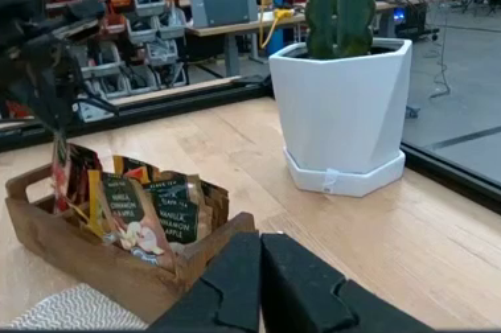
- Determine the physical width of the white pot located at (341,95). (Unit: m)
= 0.122
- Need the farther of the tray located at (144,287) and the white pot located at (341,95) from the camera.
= white pot
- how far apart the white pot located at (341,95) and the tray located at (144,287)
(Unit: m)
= 0.247
